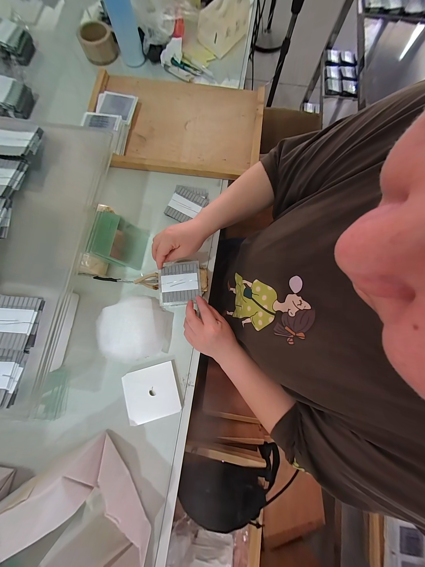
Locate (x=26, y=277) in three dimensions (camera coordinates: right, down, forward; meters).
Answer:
(-0.338, -0.011, 0.329)

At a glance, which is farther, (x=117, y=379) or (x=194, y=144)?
(x=194, y=144)

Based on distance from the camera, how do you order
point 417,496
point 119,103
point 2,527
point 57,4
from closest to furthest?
point 417,496 < point 2,527 < point 119,103 < point 57,4

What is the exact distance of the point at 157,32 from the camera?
0.560m

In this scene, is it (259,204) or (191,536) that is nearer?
(259,204)

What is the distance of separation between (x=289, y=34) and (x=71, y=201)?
1828mm

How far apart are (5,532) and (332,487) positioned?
0.468 m

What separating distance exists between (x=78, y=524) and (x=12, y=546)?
12.3 cm

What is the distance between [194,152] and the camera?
500mm

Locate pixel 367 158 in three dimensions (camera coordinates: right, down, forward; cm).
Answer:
(16.8, -13.6, 19.6)

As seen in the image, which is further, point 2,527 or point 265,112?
point 265,112

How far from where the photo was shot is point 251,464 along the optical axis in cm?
52.1

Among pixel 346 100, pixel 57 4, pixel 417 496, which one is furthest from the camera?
pixel 346 100

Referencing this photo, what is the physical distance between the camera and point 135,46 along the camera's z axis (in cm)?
55.0

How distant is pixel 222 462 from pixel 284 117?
1.409 metres

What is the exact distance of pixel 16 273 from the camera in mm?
326

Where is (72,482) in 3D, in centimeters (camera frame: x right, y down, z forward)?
(-22.1, 31.3, 28.4)

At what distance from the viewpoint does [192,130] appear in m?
0.522

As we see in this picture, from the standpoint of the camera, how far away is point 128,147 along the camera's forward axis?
502 mm

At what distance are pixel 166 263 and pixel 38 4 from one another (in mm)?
1238

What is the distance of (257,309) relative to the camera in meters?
0.299

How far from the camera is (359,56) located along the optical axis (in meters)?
1.098

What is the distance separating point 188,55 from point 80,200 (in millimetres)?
636
